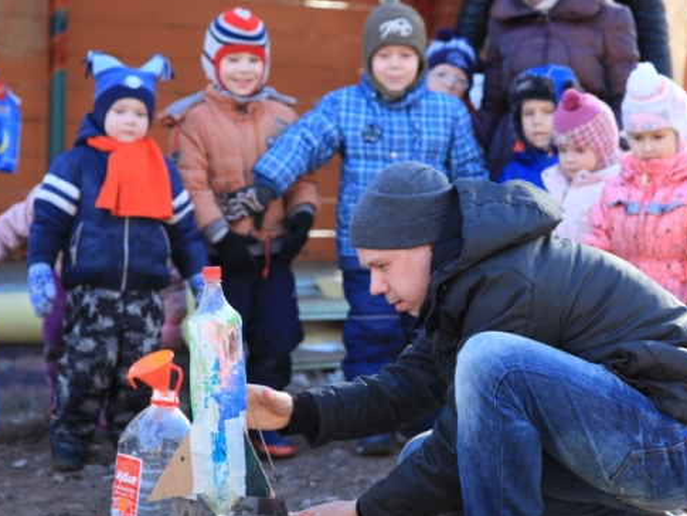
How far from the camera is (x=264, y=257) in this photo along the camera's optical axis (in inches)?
211

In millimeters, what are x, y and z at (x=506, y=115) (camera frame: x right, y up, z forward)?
(706, 617, 5554)

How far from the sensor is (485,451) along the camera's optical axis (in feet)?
9.52

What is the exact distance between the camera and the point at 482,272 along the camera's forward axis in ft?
9.60

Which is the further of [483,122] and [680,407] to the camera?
[483,122]

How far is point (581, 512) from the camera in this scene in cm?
314

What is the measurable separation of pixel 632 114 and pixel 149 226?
1.84m

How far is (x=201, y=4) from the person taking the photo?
8.86 m

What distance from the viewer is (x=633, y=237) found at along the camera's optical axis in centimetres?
451

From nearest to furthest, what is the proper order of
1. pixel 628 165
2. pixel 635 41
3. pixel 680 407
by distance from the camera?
1. pixel 680 407
2. pixel 628 165
3. pixel 635 41

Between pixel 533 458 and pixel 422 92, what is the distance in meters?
2.74

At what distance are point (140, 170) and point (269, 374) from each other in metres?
1.03

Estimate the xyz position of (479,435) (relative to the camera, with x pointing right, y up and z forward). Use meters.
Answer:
(0.31, -0.40, 2.91)

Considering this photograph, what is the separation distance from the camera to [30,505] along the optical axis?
429 cm

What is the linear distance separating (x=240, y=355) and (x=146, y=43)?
612 cm

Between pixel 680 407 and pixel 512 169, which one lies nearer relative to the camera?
pixel 680 407

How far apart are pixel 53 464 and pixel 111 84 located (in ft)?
4.68

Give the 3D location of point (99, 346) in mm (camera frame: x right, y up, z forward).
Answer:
(-904, -329, 4845)

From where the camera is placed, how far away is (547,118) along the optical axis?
5.12 metres

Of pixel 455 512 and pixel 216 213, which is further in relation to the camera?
pixel 216 213

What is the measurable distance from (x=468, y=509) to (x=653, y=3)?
339 centimetres

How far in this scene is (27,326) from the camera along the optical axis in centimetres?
601

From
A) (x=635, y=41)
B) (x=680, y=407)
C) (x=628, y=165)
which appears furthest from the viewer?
(x=635, y=41)
